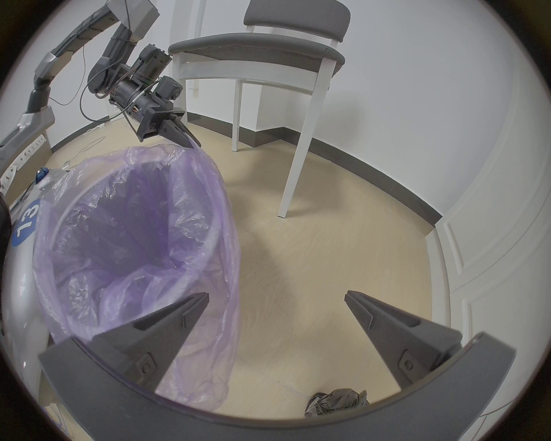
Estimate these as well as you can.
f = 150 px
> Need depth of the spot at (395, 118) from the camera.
That's 0.524 m.
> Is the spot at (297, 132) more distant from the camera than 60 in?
no
